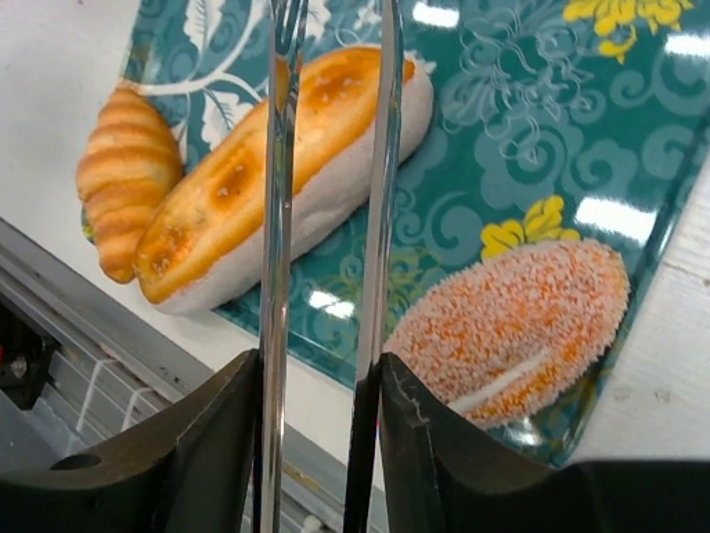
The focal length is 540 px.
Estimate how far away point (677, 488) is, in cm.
3.3
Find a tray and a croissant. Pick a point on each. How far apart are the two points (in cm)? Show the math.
Tray: at (583, 78), depth ≈ 23.8 cm
Croissant: at (130, 164), depth ≈ 33.9 cm
Gap in the image plane ≈ 24.0 cm
Depth gap = 33.9 − 23.8 = 10.1 cm
Total distance = √(gap in the image plane² + depth gap²) = √(24.0² + 10.1²) = 26.0 cm
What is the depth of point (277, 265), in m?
0.149
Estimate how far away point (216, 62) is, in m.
0.364
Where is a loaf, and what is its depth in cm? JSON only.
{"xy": [198, 255], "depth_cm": 29.1}
